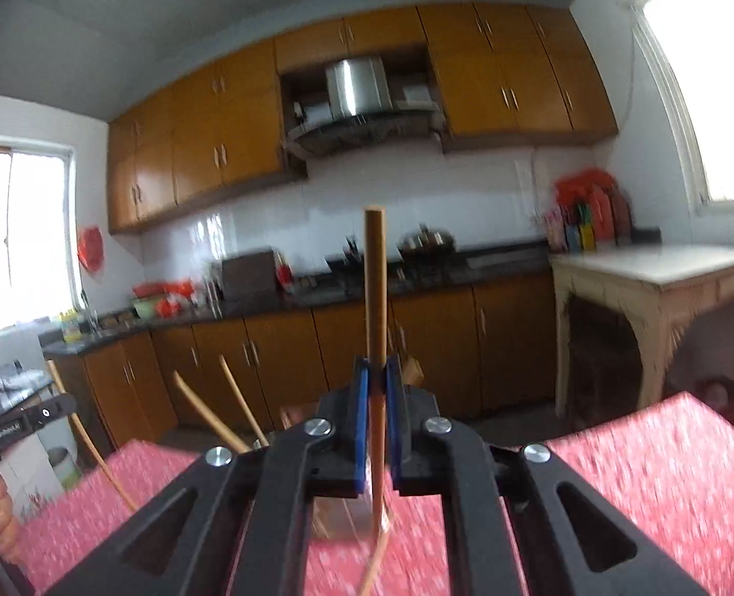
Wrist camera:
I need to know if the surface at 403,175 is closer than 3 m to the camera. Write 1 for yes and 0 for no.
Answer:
1
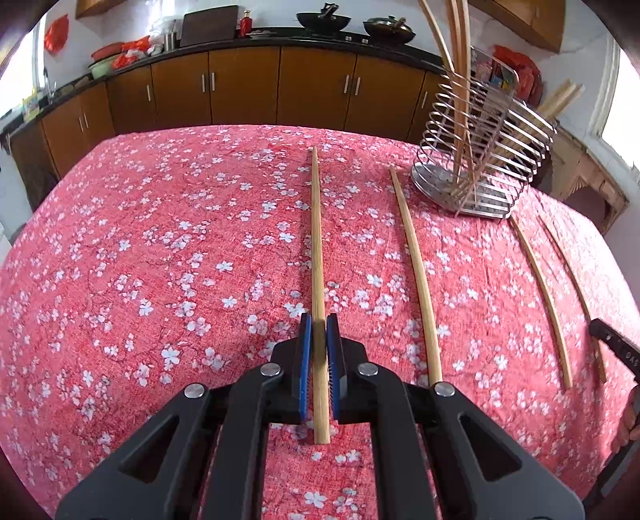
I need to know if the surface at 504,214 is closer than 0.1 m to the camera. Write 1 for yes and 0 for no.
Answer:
0
